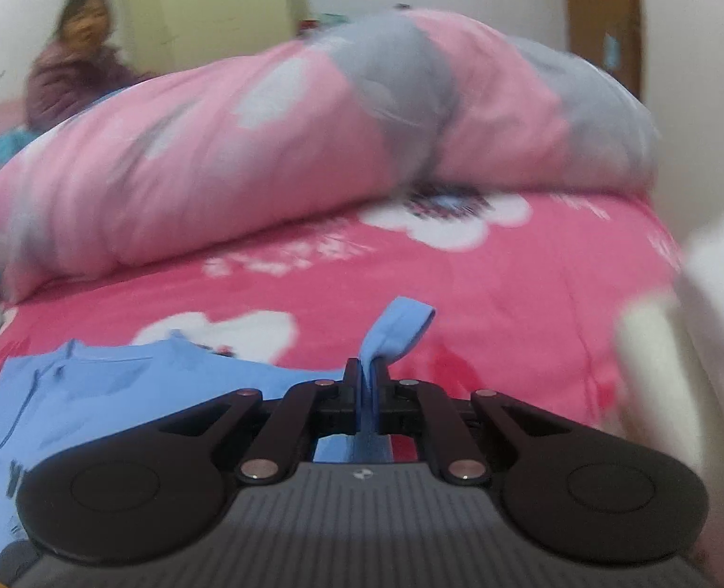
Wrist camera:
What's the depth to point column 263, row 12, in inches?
53.0 inches, roughly.

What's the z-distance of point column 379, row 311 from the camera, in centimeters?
It's 31.9 centimeters away.

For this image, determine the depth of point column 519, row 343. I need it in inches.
The camera is 10.5 inches from point column 519, row 343.

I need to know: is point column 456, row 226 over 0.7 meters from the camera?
No.

